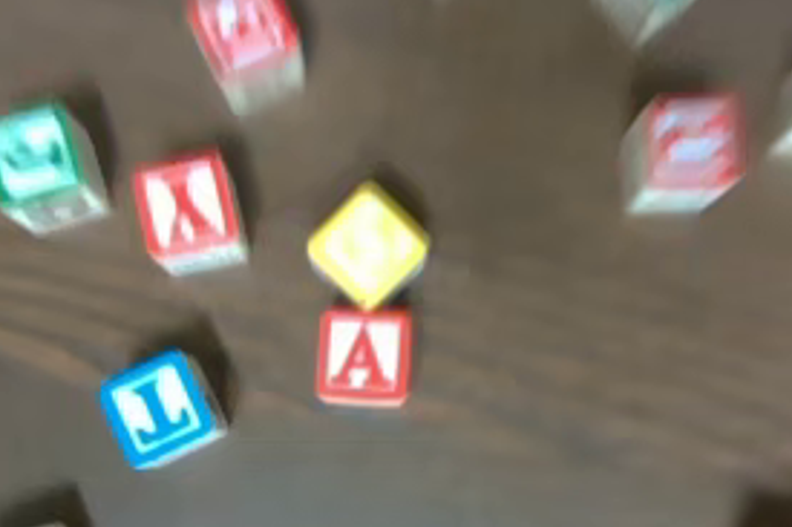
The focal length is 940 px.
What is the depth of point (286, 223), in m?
0.344
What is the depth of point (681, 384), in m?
0.348
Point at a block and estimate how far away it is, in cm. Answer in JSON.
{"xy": [165, 413], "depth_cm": 30.9}
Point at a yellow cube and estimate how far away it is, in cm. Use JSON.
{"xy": [370, 246], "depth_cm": 31.5}
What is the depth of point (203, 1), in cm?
31.5
